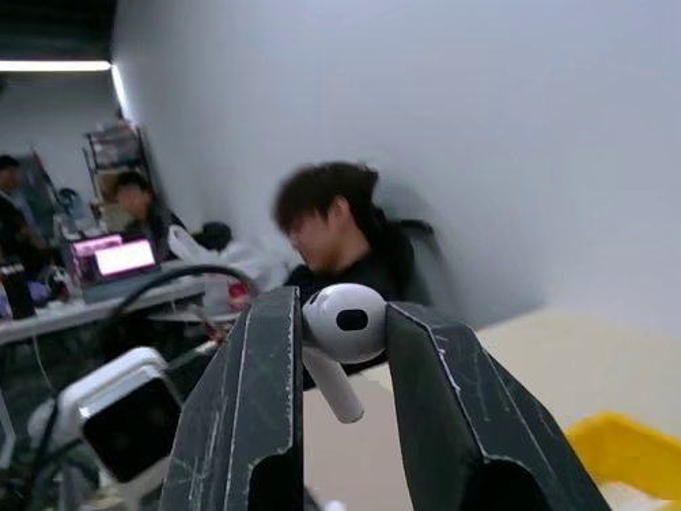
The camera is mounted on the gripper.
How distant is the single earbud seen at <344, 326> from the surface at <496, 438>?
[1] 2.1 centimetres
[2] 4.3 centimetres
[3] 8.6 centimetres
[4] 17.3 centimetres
2
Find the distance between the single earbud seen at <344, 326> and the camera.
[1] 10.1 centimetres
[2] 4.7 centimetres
1
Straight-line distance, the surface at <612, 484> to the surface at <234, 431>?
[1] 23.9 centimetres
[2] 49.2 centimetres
2
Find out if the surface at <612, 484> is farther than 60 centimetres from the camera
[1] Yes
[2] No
2
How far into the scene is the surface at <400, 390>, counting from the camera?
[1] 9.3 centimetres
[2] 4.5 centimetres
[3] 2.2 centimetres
1
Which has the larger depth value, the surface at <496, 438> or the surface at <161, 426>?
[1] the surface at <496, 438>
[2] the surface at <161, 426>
2
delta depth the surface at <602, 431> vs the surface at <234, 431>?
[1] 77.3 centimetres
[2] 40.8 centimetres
2
